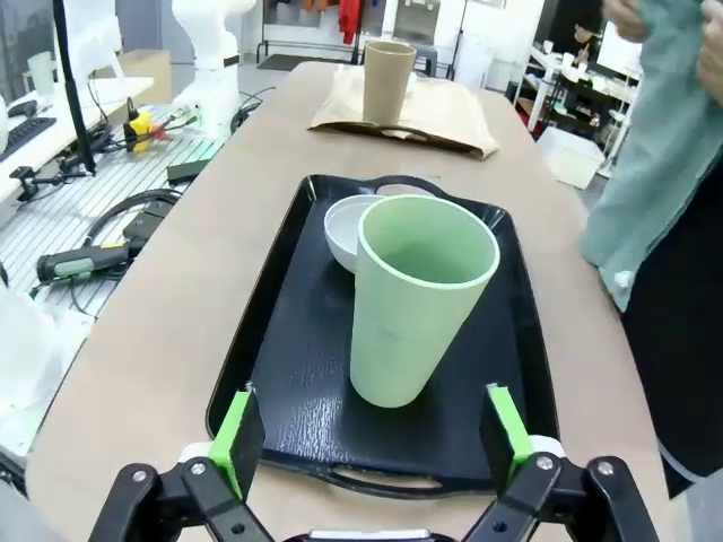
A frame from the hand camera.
I'm about to grab the green cup. How wide is it? A rough figure will do. Tell me briefly.
Answer: The physical width of the green cup comes out to 74 mm.
Can you tell how far the green cup is from the camera? A rough figure will do. Tell me briefly.
Answer: From the viewpoint of this photo, the green cup is 219 mm away.
